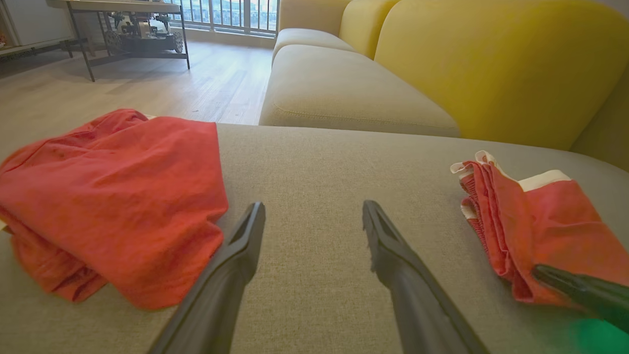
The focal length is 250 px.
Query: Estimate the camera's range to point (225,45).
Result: 266.8 cm
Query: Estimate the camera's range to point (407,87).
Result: 86.5 cm
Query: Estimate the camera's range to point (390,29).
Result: 118.3 cm
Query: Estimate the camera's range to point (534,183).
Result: 28.9 cm
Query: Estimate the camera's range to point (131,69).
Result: 167.9 cm
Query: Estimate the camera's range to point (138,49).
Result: 194.0 cm
